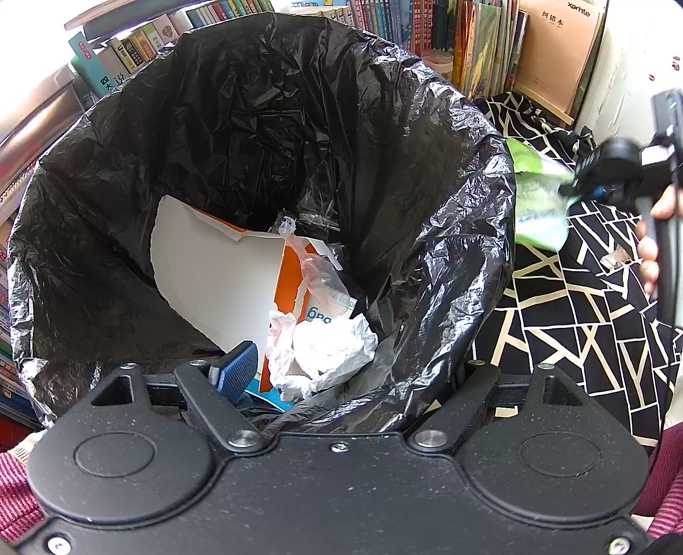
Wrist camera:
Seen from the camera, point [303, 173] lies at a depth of 29.4 centimeters.
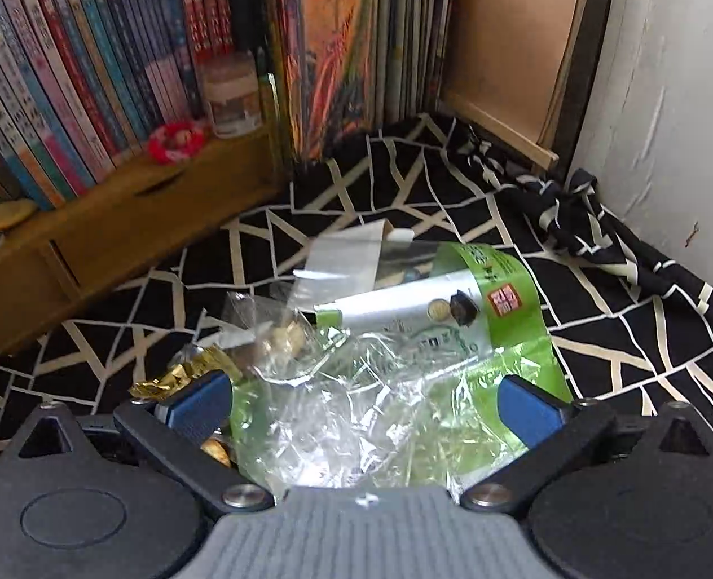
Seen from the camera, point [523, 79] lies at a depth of 35.0 centimeters.
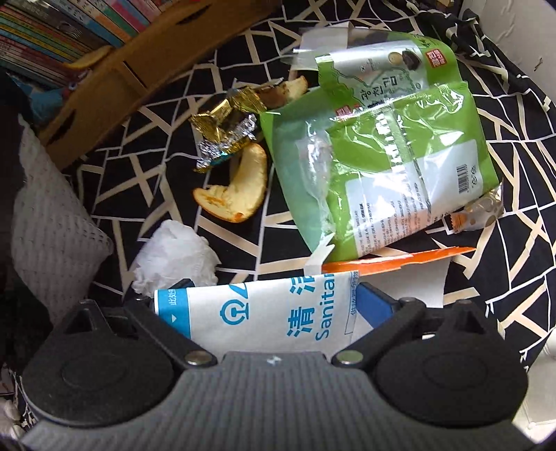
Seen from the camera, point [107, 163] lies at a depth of 28.5 centimeters.
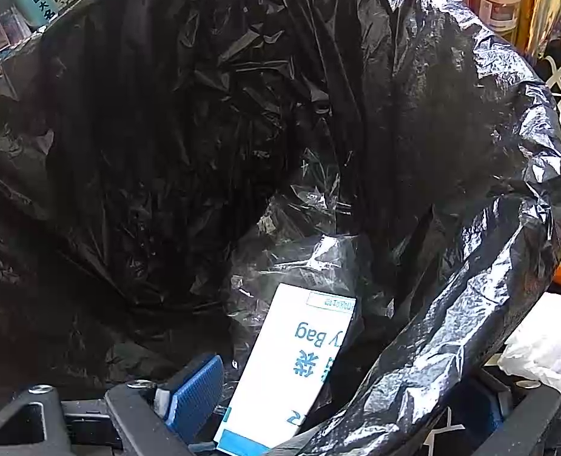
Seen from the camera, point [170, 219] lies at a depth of 31.7 centimeters.
